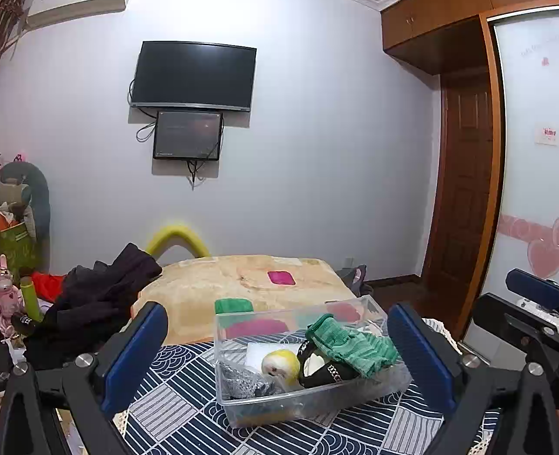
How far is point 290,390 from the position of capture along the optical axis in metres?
0.26

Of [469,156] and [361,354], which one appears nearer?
[361,354]

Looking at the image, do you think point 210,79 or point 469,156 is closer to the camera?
point 210,79

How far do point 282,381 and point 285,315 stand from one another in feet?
0.45

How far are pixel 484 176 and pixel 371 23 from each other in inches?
60.44

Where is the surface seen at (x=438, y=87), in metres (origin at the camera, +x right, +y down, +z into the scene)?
(1.487, -1.310, 1.923)

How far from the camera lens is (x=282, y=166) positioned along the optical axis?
1696 mm

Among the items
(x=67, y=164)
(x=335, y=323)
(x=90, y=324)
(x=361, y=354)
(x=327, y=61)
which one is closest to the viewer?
(x=361, y=354)

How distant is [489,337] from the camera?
1.04m

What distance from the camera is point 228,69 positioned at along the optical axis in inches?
54.31

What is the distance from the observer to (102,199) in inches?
53.97

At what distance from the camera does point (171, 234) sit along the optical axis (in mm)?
1540

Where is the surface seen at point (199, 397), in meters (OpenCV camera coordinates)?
(-0.107, 0.228, 0.293)

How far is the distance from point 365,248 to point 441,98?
5.166 feet

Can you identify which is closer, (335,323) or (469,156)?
(335,323)

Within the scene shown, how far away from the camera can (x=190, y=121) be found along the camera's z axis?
1.38 metres

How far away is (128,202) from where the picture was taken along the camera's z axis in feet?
4.71

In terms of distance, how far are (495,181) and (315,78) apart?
1314 millimetres

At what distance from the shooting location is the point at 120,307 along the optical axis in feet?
2.24

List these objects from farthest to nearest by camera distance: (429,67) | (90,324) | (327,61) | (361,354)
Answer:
1. (429,67)
2. (327,61)
3. (90,324)
4. (361,354)

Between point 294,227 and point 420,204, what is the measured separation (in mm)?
1248

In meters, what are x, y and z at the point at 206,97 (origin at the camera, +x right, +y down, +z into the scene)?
(-0.426, -0.753, 1.383)

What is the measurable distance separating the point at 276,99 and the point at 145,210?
42.30 inches
